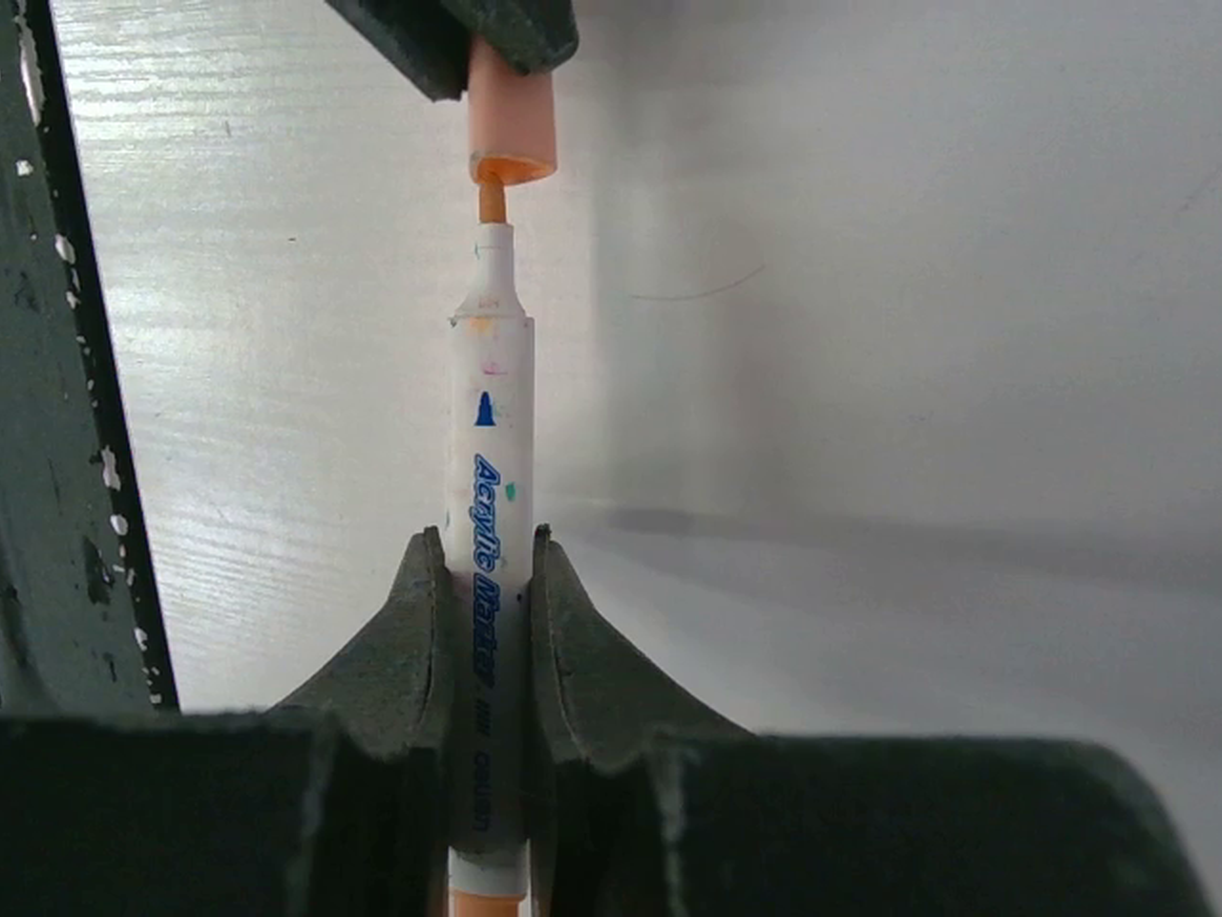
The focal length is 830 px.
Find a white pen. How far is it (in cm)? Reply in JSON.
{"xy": [489, 430], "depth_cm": 11.5}
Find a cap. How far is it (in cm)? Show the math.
Location: (512, 125)
Endpoints: (469, 113), (555, 110)
Apparent size = sqrt((555 - 469)**2 + (113 - 110)**2) = 86 px
Real size ~ 1.2 cm
Depth = focal length * real size / apparent size = 830 * 1.2 / 86 = 11.6 cm
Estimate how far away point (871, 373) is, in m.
0.129
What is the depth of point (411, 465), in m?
0.167
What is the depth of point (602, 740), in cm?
6.8
